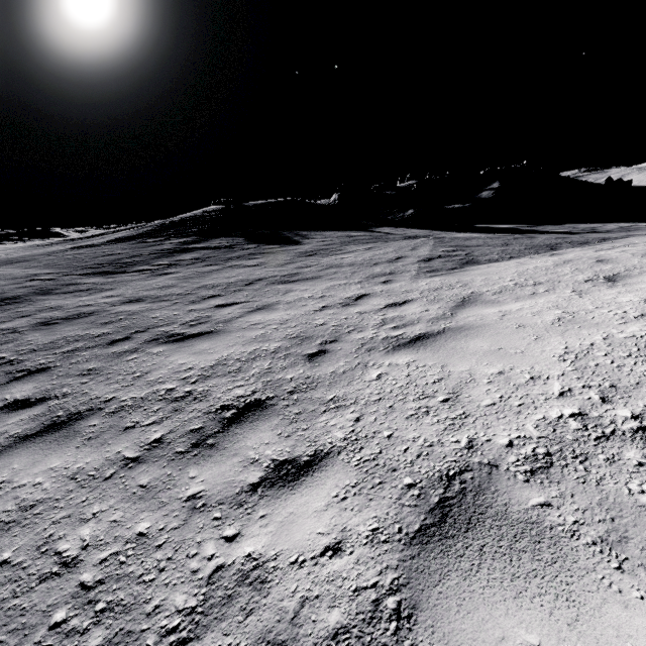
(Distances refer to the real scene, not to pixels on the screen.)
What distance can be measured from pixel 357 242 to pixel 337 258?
396 centimetres

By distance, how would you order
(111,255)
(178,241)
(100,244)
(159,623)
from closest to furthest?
(159,623) < (111,255) < (178,241) < (100,244)

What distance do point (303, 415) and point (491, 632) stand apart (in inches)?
82.3

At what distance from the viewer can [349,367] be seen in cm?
393

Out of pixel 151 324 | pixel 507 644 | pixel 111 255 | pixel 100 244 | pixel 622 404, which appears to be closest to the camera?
pixel 507 644

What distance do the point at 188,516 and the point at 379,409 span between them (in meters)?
1.72

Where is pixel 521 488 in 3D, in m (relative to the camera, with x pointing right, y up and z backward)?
(1.16, -0.96, -1.88)

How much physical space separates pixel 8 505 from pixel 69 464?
17.6 inches

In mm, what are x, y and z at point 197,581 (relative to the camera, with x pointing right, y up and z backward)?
(-726, -1495, -1865)

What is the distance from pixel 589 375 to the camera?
8.64ft

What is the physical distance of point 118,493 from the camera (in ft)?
8.42

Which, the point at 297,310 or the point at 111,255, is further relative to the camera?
the point at 111,255

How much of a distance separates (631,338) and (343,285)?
577 cm

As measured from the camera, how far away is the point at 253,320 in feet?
20.7

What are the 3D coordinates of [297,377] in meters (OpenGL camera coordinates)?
(-0.31, -0.65, -3.90)

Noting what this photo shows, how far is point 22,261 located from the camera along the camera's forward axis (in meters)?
16.6

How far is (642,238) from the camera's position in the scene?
937cm

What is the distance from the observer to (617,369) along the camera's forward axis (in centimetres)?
261

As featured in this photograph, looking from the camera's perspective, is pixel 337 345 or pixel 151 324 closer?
pixel 337 345

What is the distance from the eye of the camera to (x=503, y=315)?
431 cm

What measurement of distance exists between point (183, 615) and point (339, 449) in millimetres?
1357

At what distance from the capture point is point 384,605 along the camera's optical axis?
4.98 ft
